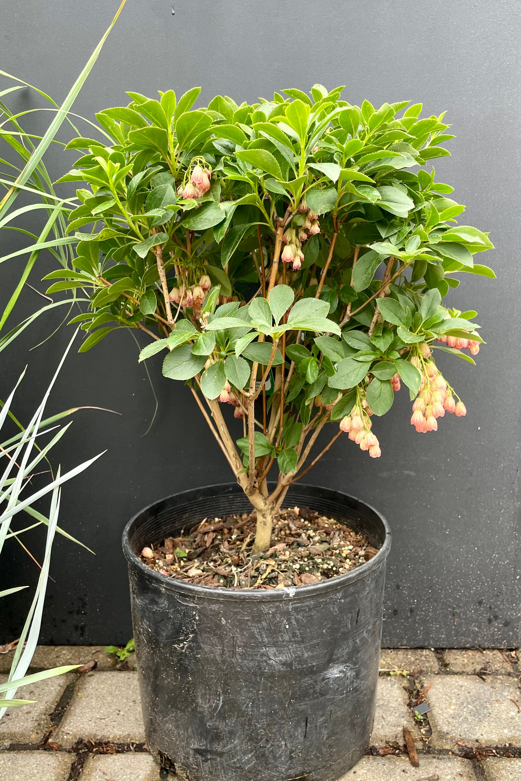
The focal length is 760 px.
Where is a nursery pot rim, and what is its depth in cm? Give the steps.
Position in the image: (257, 593)
Opposite edges: (126, 558), (381, 562)
Apparent span = sqrt((381 - 126)**2 + (562 - 558)**2) = 255 px
Actual span ~ 28.5 cm
Distance = focal length * actual span / apparent span = 760 * 28.5 / 255 = 84.9 cm
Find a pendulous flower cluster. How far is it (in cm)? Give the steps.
Position in the image: (432, 394)
Opposite edges: (424, 342), (436, 430)
Apparent span = sqrt((436 - 424)**2 + (430 - 342)**2) = 89 px
Actual span ~ 9.6 cm
Distance = focal length * actual span / apparent span = 760 * 9.6 / 89 = 82.0 cm
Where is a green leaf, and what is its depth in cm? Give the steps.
Position in the image: (468, 237)
Opposite edges: (445, 231), (493, 244)
Apparent span = sqrt((493 - 445)**2 + (244 - 231)**2) = 50 px
Actual span ~ 5.1 cm
Distance = focal length * actual span / apparent span = 760 * 5.1 / 50 = 77.5 cm
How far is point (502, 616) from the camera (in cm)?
122.6
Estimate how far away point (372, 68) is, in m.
1.10
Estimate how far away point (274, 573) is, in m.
0.94
